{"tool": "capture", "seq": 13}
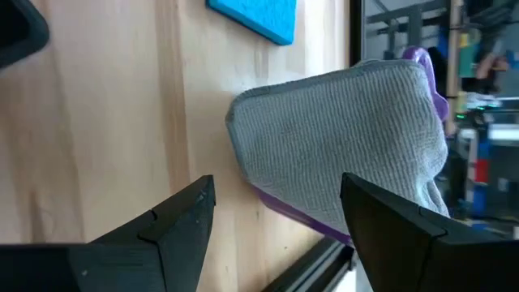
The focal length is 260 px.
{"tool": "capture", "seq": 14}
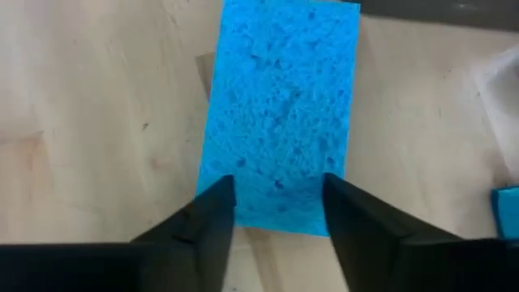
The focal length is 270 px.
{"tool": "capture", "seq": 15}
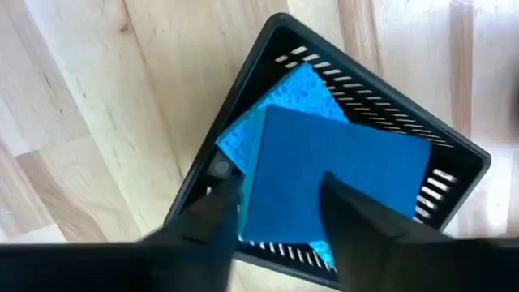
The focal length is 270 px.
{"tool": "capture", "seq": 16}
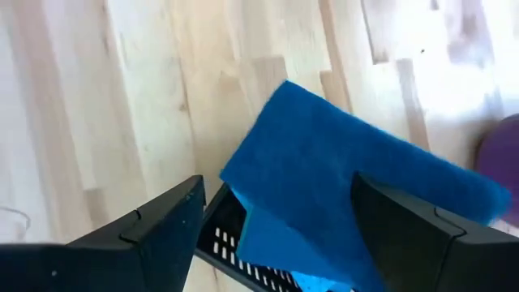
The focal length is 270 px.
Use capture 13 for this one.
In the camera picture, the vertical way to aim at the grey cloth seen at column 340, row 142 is up.
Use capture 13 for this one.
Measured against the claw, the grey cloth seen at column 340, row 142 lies right.
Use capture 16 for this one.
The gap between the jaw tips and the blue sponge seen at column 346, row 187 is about 2.4cm.
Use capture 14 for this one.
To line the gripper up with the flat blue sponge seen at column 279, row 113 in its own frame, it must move 2.8cm up.
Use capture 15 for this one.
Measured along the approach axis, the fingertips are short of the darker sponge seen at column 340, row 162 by 2.4cm.
